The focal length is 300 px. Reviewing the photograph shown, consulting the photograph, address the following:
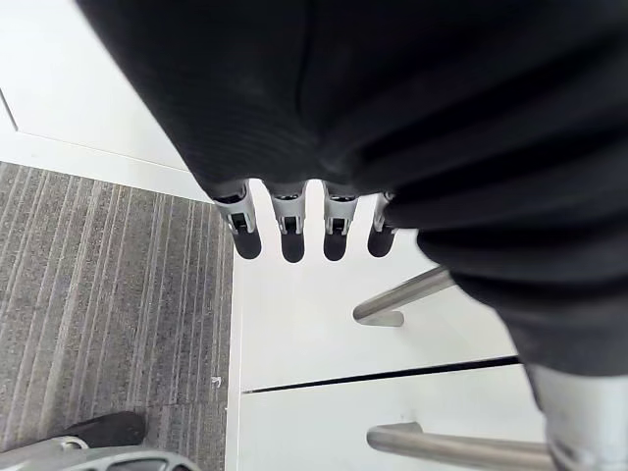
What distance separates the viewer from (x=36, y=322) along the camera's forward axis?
478 millimetres

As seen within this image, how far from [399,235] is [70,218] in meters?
0.619

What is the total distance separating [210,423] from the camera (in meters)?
0.543

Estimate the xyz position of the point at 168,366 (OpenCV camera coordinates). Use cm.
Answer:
(-27.5, 22.6, 54.3)

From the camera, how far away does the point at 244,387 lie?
51.1 centimetres

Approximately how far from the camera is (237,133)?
7.1 centimetres

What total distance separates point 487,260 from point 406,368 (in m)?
0.154

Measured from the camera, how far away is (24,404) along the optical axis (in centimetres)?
43.6

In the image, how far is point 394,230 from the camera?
140 mm

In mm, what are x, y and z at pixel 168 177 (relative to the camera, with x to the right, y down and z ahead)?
(-315, -135, 624)

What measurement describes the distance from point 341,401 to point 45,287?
1.766 ft

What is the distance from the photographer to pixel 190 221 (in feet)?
2.156

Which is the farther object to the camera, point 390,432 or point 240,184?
point 390,432

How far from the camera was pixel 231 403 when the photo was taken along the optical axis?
0.553 metres

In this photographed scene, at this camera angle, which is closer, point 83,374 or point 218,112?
point 218,112

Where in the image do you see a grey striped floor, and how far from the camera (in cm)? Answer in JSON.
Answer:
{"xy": [109, 295], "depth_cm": 53.9}

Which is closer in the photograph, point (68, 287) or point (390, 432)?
point (390, 432)

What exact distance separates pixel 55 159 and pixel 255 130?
0.686 m
